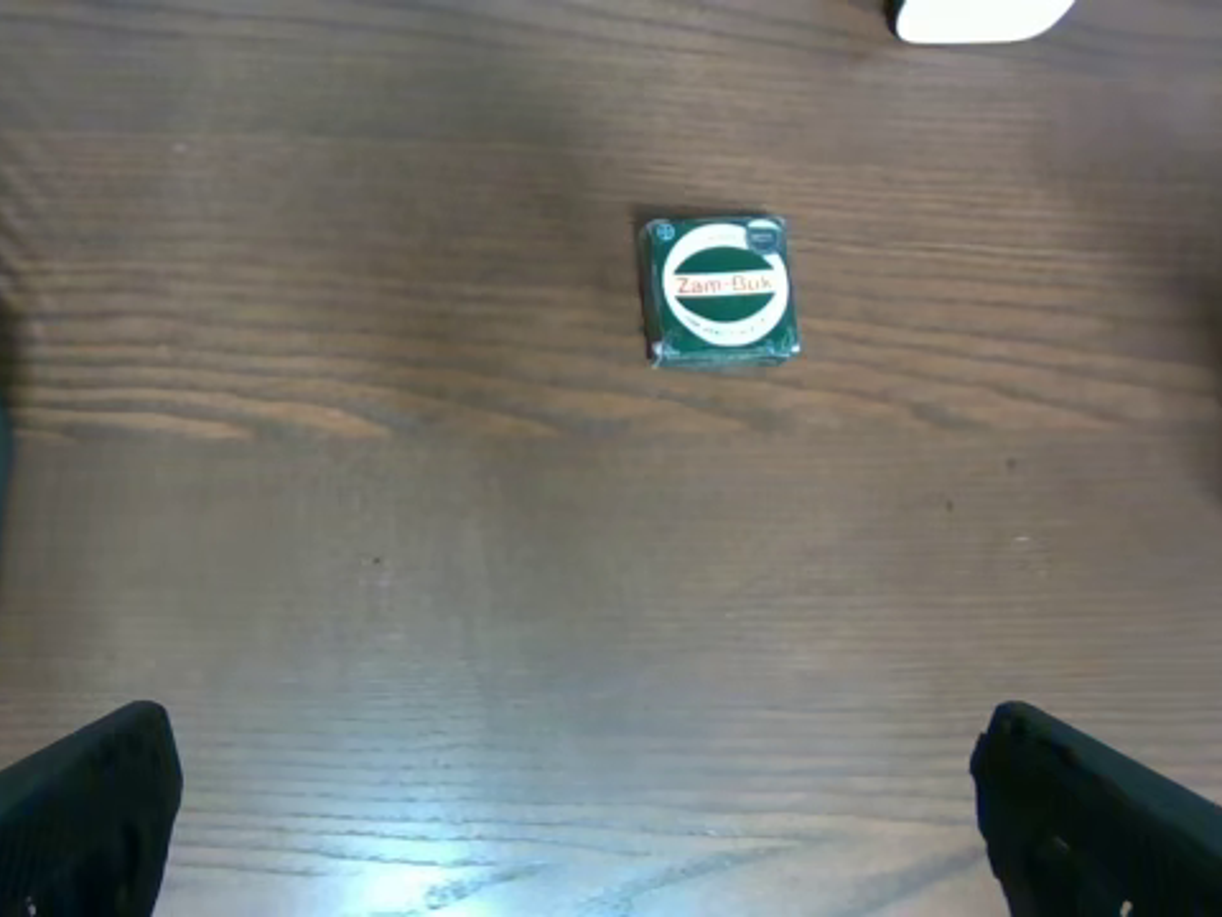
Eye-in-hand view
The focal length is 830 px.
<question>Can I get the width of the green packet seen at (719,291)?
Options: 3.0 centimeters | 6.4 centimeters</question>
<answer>6.4 centimeters</answer>
